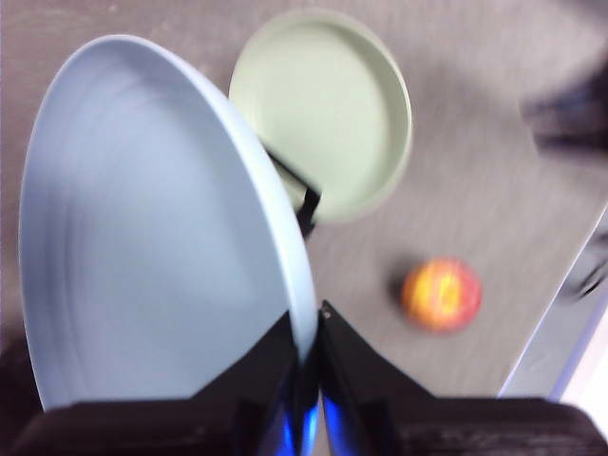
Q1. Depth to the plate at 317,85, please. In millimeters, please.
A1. 435 millimeters.

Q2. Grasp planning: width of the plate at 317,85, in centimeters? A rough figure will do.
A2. 15 centimeters.

